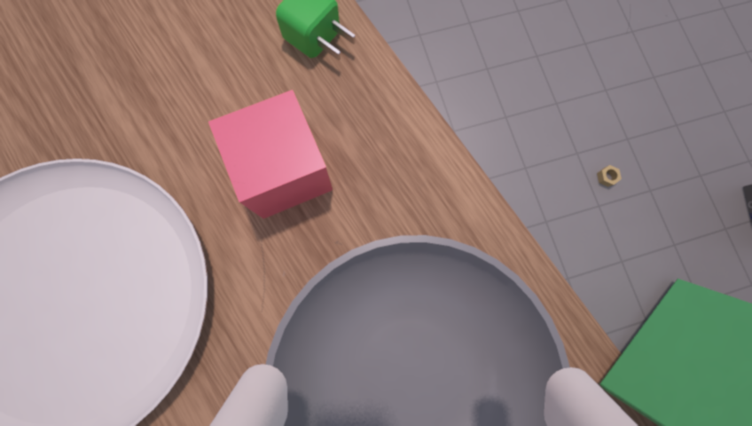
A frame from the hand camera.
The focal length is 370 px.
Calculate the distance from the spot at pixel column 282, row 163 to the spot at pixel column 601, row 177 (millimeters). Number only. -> 168
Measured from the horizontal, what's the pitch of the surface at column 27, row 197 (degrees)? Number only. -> 26
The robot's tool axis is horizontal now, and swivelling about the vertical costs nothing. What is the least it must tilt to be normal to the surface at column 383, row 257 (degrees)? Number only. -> 29
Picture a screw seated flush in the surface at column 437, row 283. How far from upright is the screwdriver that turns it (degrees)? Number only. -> 39
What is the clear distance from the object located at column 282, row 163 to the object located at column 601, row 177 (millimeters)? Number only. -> 145
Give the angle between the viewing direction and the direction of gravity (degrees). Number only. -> 11
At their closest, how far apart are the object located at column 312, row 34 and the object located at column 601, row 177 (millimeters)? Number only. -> 151
